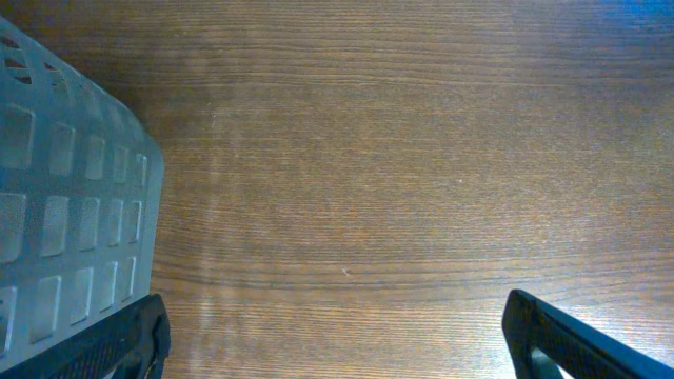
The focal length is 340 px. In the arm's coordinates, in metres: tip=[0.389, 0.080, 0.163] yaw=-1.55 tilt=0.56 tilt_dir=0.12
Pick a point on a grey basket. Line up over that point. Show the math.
Grey basket: at (82, 163)
Where the gripper would land: (350, 257)
Error right in the picture ≈ -0.132 m
Error up in the picture ≈ 0.054 m
Picture right, in the arm's axes = (cos(yaw), sin(yaw)) = (cos(-1.55), sin(-1.55)) = (0.021, -1.000)
Picture up, in the arm's axes = (-sin(yaw), cos(yaw)) = (1.000, 0.021)
Move = error right × picture right + error up × picture up = -0.132 × (0.021, -1.000) + 0.054 × (1.000, 0.021) = (0.051, 0.133) m
Goal = tip + move = (0.389, 0.080) + (0.051, 0.133) = (0.440, 0.213) m
Length of the move = √(0.051² + 0.133²) = 0.142 m
Lined up before moving (within 0.02 m)? 0.142 ≥ 0.02, so no
